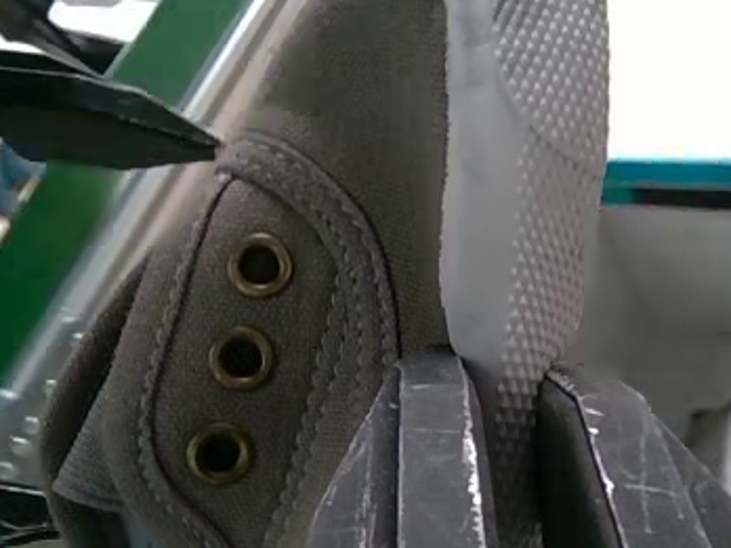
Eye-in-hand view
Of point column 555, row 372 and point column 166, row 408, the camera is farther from point column 166, row 408.
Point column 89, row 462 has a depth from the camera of 4.7 inches.
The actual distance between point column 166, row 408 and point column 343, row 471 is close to 1.7 inches.
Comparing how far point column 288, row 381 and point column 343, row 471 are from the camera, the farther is point column 288, row 381.
